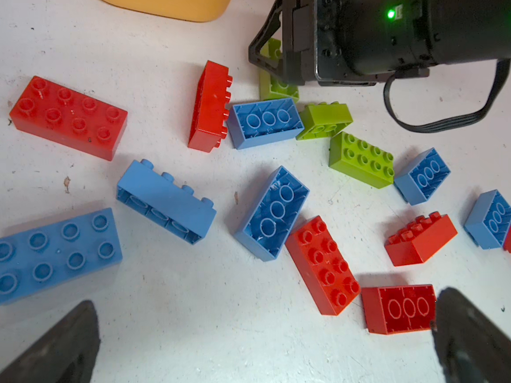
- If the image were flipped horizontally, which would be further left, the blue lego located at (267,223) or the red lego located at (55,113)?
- The blue lego.
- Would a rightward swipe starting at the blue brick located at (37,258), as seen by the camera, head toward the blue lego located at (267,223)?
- Yes.
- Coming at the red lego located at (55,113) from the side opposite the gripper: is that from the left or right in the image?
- Left.
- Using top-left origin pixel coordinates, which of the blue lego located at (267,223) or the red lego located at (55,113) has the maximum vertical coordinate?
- The blue lego.
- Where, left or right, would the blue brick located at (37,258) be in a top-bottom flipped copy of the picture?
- Left.
